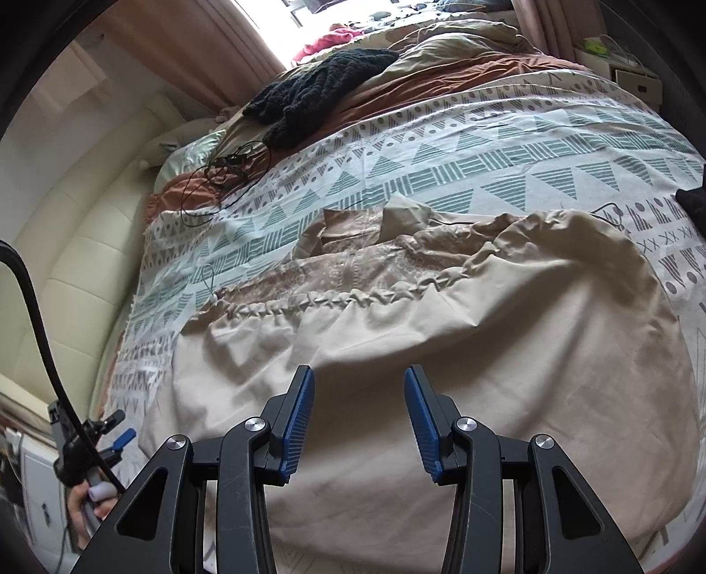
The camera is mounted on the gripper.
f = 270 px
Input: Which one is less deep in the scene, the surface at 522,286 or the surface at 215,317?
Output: The surface at 522,286.
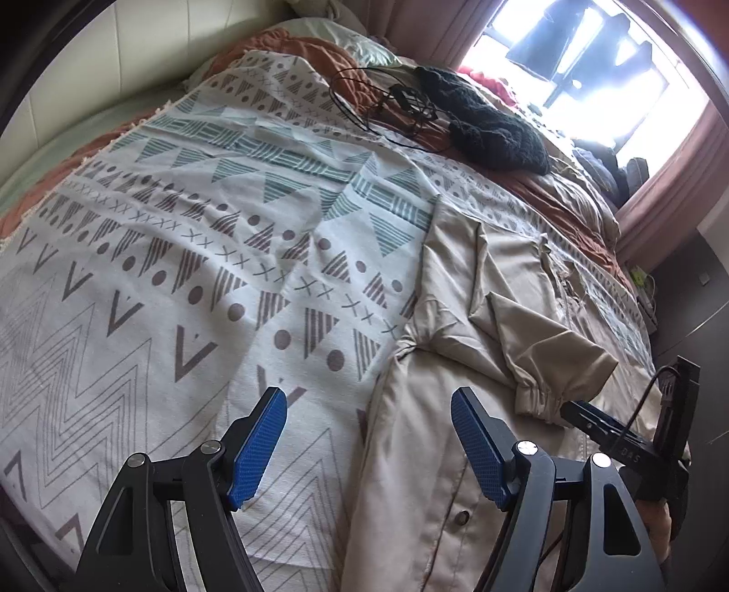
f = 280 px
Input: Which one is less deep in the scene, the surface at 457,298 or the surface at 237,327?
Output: The surface at 237,327.
